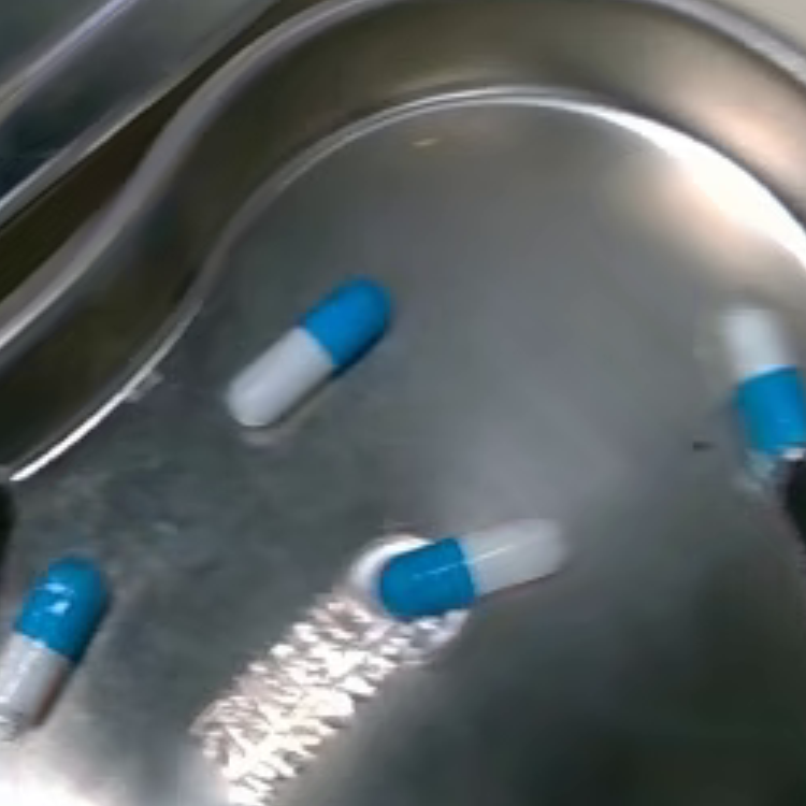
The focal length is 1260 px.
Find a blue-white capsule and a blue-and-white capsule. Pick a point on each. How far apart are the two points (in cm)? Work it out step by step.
Blue-white capsule: pixel (433, 578), depth: about 14.7 cm
Blue-and-white capsule: pixel (349, 320), depth: about 15.6 cm
Gap across the image: about 3.2 cm
Depth gap = 15.6 - 14.7 = 0.9 cm
Distance = sqrt(gap across the image^2 + depth gap^2) = sqrt(3.2^2 + 0.9^2) = 3.3 cm
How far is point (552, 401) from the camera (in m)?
0.154
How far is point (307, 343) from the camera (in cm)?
15.6
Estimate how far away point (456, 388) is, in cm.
15.5
